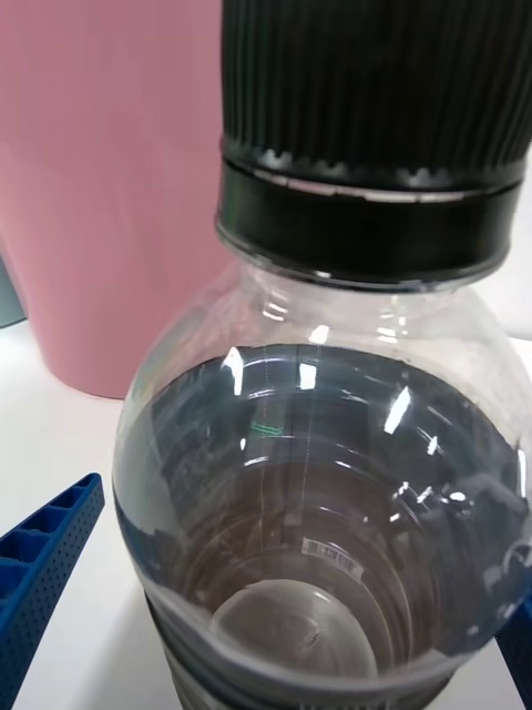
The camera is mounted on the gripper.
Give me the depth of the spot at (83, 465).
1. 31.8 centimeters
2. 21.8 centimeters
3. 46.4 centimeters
2
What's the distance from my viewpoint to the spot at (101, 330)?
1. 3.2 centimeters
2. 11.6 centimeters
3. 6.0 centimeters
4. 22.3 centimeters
4
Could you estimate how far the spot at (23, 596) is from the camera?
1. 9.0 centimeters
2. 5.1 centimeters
1
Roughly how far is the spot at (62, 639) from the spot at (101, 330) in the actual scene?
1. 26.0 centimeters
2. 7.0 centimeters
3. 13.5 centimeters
3
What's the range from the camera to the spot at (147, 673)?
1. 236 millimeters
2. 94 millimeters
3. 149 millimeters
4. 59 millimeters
3
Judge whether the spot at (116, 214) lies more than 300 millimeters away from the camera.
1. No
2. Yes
1
